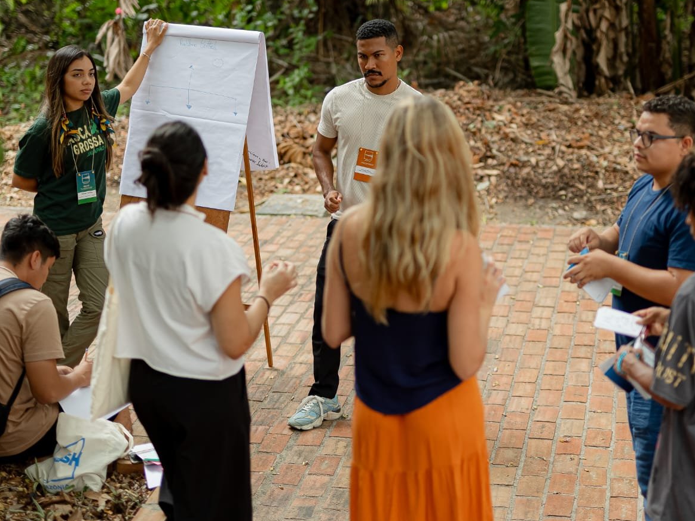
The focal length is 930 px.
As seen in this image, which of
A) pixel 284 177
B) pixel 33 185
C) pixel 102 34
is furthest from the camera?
pixel 284 177

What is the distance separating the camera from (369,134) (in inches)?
193

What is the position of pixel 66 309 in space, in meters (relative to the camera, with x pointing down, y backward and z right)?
(0.28, -5.19, -1.58)

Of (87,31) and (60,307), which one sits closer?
(60,307)

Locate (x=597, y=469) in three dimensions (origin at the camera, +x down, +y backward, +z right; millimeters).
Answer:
(1072, -4767, 1285)

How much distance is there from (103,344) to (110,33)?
347 cm

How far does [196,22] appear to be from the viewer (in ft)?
44.0

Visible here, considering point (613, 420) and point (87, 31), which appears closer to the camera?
point (613, 420)

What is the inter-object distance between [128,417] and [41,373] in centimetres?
95

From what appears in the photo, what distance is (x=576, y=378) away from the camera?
577 centimetres

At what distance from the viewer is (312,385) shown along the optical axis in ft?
17.4

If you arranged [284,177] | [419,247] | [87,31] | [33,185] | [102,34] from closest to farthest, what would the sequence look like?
[419,247]
[33,185]
[102,34]
[284,177]
[87,31]

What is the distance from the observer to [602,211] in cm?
866

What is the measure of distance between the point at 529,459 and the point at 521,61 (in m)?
7.90

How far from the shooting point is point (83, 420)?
13.5 ft

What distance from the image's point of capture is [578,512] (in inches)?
173

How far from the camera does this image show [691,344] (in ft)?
9.14

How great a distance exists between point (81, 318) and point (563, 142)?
6086 mm

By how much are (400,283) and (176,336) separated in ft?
2.78

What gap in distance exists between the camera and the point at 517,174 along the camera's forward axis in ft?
30.3

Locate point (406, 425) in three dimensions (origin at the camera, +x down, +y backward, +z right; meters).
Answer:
(0.55, -3.11, 0.20)

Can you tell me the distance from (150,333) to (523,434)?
266 cm

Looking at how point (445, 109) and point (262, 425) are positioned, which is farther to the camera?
point (262, 425)
